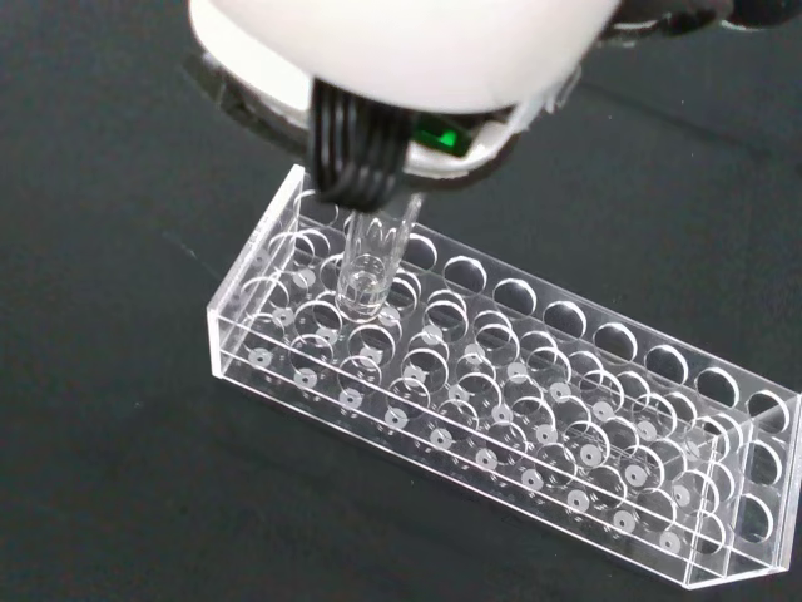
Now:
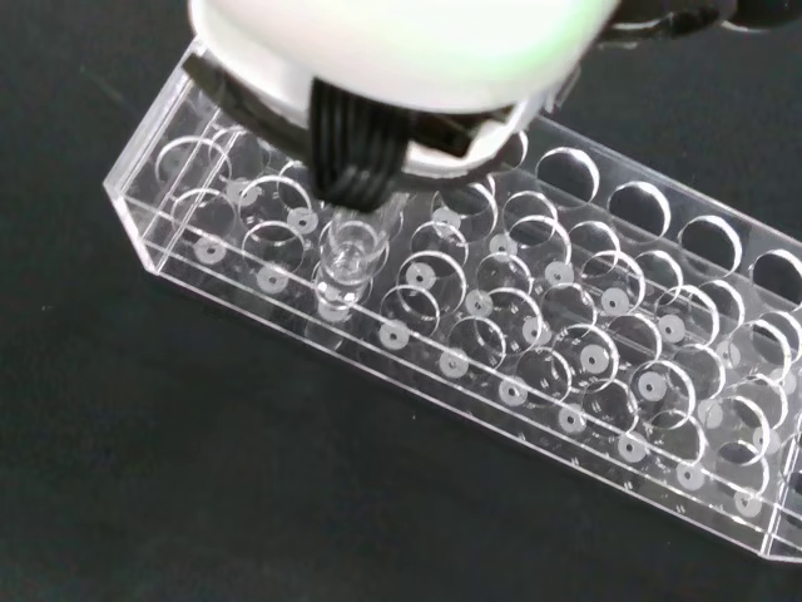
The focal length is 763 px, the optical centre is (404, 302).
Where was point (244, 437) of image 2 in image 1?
[285, 497]
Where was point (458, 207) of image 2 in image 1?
[440, 324]
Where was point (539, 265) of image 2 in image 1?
[502, 365]
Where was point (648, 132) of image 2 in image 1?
[578, 268]
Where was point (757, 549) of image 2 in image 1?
[681, 580]
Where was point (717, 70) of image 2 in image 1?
[626, 224]
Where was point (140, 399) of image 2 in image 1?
[208, 469]
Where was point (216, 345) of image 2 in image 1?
[263, 428]
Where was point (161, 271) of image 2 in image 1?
[224, 374]
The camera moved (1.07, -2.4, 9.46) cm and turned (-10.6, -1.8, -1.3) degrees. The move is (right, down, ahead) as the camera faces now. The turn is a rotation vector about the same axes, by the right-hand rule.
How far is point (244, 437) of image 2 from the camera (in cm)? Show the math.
In image 1: (285, 497)
Lens distortion: small
Corrected for the turn = (285, 497) rotated by (10.6, 1.8, 1.3) degrees = (310, 349)
Parallax in y = 349 − 437 = -88 px
Pixels from centre = 349 − 302 = 47 px
Depth = (focal length × move down − pixels from centre × move ahead) ÷ parallax = (763 × (-2.4) − 47 × 9.46) ÷ (-88) = (-1831.2 − 444.62) ÷ (-88) = -2275.82 ÷ (-88) = 25.9 cm
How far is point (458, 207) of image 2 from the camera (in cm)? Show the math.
In image 1: (440, 324)
Lens distortion: small
Corrected for the turn = (440, 324) rotated by (10.6, 1.8, 1.3) degrees = (466, 183)
Parallax in y = 183 − 207 = -24 px
Pixels from centre = 183 − 302 = -119 px
Depth = (focal length × move down − pixels from centre × move ahead) ÷ parallax = (763 × (-2.4) − (-119) × 9.46) ÷ (-24) = (-1831.2 − (-1125.74)) ÷ (-24) = -705.46 ÷ (-24) = 29.4 cm
